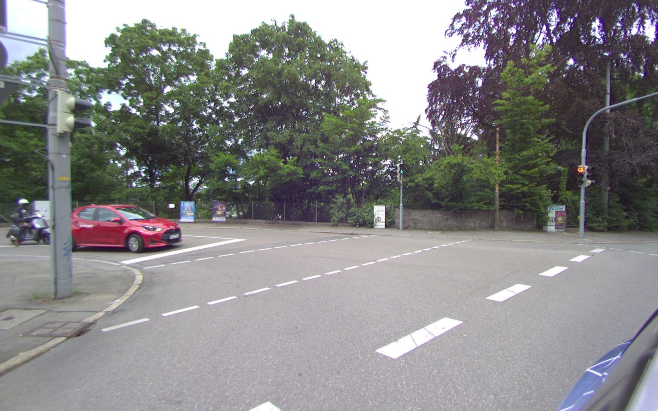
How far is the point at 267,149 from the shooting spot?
736 inches

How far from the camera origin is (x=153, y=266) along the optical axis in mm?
8548

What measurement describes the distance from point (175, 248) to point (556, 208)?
60.4 feet

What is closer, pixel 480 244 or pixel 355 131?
pixel 480 244

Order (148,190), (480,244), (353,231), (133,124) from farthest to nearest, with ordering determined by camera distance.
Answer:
(148,190) → (133,124) → (353,231) → (480,244)

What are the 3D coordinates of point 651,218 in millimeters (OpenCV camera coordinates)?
(19425, 933, 20224)

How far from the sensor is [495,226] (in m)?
17.7

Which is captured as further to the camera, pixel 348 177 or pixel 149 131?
pixel 149 131

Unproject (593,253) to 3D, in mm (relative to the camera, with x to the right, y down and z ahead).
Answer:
(8261, 1539, 10462)

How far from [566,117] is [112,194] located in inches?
1115

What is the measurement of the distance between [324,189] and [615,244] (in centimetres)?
1283

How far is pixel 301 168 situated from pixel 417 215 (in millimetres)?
6561

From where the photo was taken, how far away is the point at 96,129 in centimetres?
2177

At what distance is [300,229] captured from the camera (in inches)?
697

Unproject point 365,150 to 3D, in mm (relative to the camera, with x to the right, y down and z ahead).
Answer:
(2240, -2703, 18740)

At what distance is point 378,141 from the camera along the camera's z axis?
18.1 meters

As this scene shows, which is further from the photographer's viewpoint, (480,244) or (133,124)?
(133,124)

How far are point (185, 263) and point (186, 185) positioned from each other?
17.8 meters

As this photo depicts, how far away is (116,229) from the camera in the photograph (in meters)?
10.8

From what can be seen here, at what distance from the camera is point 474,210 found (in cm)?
1796

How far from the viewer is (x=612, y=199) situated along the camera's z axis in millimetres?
19146

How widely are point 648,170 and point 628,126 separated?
5769 millimetres

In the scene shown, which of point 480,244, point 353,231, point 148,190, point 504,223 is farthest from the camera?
point 148,190
